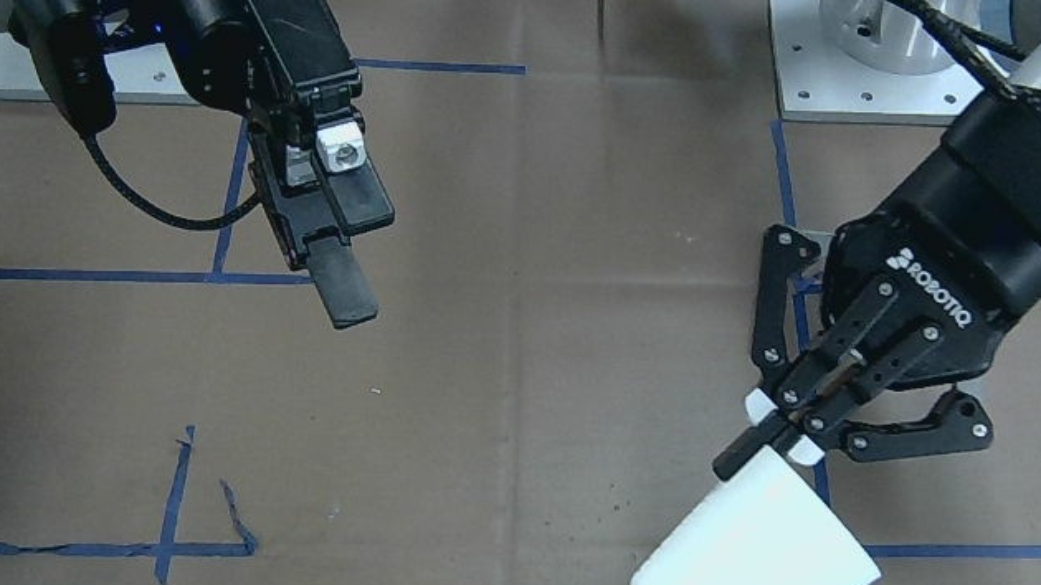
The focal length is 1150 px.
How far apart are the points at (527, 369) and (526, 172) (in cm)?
20.1
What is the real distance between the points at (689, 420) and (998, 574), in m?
0.259
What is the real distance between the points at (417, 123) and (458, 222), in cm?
11.9
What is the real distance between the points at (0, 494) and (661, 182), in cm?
59.5
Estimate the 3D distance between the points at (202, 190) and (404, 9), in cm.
28.0
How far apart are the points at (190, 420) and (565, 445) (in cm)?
29.3
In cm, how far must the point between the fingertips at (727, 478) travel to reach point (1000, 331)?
12.5
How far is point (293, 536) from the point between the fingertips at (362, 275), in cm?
41.0
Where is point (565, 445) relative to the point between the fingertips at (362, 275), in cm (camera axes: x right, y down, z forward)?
7.5, 9.7, 40.1
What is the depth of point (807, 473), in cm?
89.9
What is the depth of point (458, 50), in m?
1.095
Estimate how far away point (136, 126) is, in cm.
103.7
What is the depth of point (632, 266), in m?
0.987
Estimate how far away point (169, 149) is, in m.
1.028
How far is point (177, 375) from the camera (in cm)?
91.4
